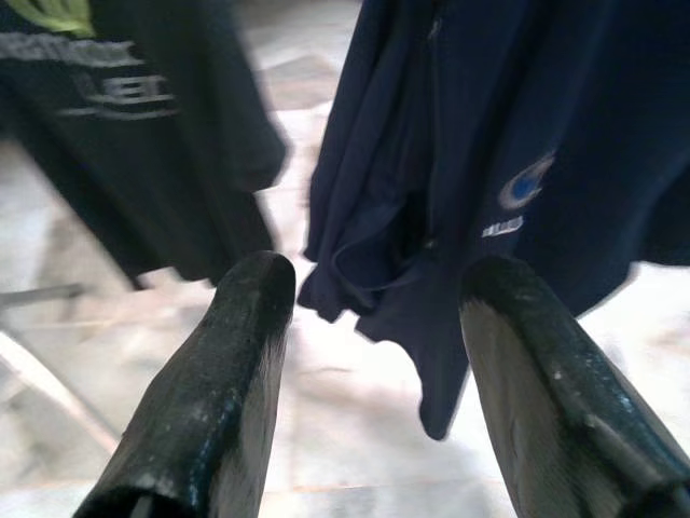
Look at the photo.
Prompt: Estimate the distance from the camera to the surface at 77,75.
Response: The depth is 41.1 cm.

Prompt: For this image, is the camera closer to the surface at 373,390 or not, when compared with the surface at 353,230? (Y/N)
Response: N

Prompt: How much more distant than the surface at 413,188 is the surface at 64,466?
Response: By about 53.3 cm.

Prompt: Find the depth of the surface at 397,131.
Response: 20.0 cm.

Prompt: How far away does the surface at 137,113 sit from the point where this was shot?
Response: Around 43.8 cm.

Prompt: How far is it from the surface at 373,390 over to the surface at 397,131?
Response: Estimated: 65.9 cm.

